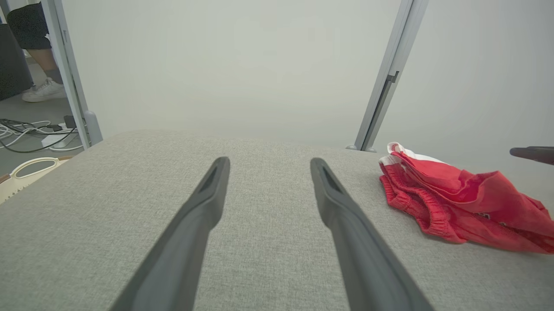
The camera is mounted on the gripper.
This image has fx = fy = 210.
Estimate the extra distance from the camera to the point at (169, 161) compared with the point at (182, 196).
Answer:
About 7.1 cm.
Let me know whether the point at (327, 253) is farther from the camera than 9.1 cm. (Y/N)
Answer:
Y.
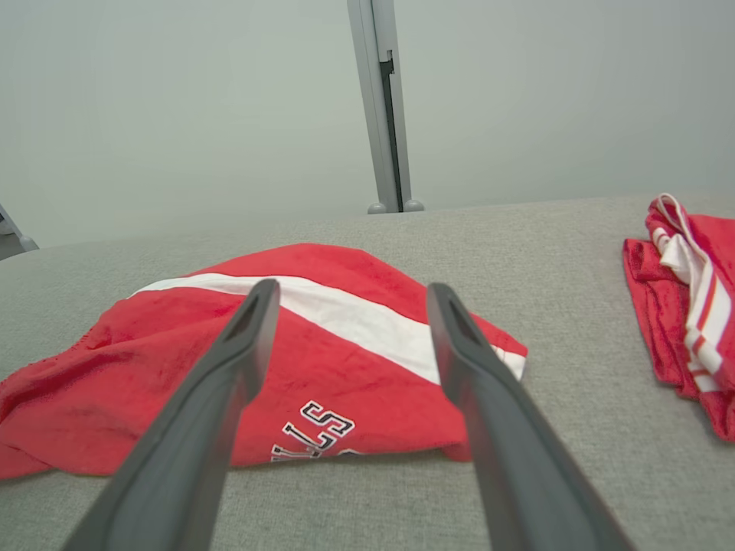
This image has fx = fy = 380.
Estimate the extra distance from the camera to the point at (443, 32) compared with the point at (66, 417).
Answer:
About 34.5 cm.
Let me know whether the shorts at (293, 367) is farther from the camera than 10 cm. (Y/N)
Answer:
Y.
